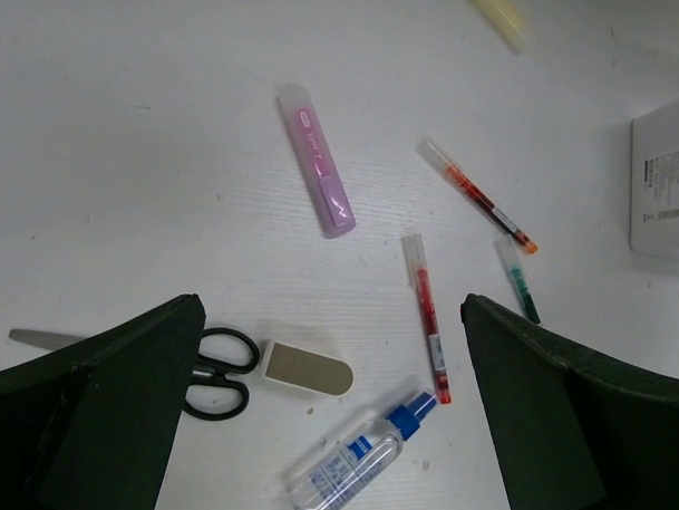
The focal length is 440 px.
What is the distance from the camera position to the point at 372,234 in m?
0.35

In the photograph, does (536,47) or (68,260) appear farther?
(536,47)

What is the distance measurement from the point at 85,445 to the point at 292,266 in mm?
250

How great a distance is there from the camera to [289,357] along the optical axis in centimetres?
29.6

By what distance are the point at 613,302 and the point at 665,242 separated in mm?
71

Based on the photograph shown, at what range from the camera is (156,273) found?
306 millimetres

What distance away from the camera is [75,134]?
0.30 meters

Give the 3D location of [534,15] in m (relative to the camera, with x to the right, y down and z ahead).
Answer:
(0.190, -0.233, 0.416)

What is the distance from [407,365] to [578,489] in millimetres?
278

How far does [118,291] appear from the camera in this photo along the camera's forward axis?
29.9 cm

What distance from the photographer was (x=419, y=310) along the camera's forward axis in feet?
1.18

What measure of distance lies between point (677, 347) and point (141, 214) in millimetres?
516

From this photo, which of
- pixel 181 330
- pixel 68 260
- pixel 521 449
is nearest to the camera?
pixel 521 449

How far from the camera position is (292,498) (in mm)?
315

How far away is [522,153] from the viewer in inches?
15.70

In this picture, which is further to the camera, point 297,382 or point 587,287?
point 587,287

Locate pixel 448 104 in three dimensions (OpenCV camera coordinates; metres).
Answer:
(0.096, -0.133, 0.381)

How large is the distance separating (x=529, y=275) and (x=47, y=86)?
0.40 metres

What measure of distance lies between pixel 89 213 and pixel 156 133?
0.237 ft

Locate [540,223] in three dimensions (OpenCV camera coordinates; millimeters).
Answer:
(186, -29, 398)

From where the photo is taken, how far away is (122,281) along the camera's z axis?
0.30 m

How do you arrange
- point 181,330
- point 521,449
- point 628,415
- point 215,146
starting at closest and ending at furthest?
point 628,415, point 521,449, point 181,330, point 215,146

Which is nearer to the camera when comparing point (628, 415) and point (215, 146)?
point (628, 415)
